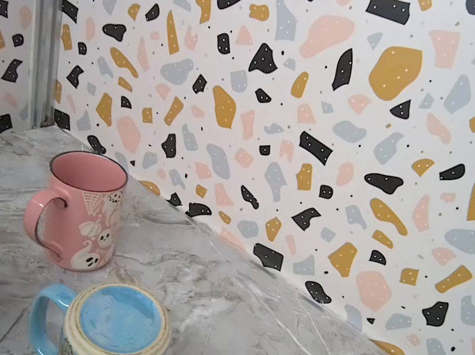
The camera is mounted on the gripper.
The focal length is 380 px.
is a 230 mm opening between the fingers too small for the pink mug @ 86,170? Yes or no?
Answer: no
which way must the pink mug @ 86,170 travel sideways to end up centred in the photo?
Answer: right
